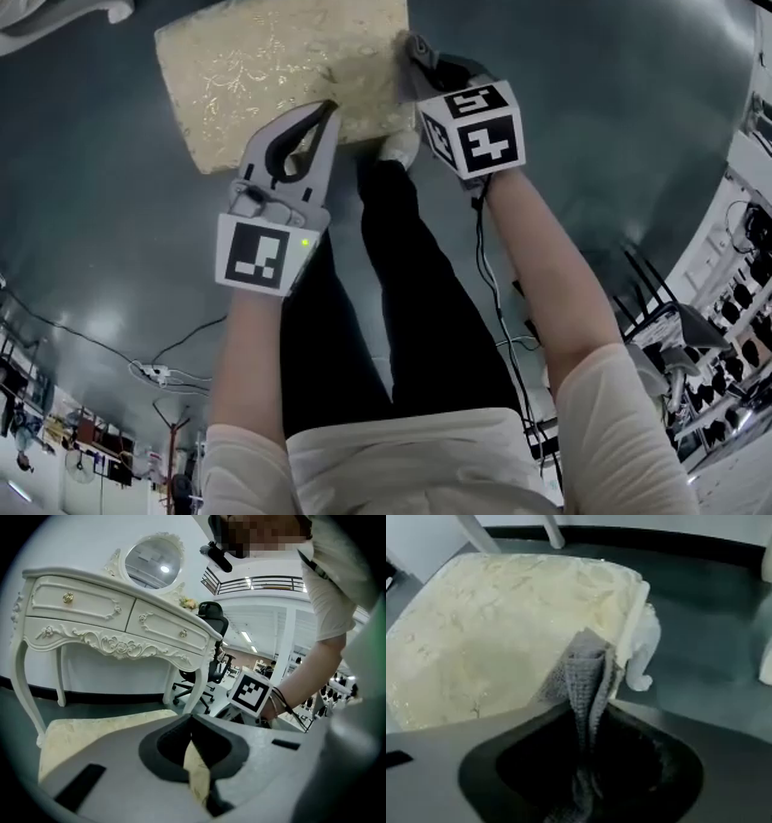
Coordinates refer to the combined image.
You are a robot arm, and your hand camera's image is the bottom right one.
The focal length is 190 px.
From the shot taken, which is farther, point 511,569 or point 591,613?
point 511,569

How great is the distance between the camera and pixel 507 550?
101.5 cm

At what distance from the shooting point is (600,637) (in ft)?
0.469

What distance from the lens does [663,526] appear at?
21.47 inches

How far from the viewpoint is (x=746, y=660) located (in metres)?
0.448

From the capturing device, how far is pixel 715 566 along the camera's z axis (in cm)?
54.9

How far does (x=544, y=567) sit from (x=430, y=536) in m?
1.628

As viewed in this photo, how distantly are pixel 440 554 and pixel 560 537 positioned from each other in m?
1.107

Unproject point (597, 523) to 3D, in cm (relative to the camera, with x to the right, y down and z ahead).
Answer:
(7.7, -61.6, 67.6)

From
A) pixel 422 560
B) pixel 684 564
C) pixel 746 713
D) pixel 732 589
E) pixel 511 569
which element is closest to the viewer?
pixel 511 569

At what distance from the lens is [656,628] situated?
24.3 centimetres

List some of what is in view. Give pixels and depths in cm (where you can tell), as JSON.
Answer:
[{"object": "seat", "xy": [493, 637], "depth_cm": 15.8}, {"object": "grey cloth", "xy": [586, 665]}]

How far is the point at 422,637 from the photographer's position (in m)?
0.193

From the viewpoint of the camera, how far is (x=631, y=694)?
1.775 ft

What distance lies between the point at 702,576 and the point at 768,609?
25.4 centimetres

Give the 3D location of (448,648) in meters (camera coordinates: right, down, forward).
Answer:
(-0.123, -0.012, 0.171)

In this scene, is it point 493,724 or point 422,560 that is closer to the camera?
point 493,724

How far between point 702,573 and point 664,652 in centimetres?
34.3
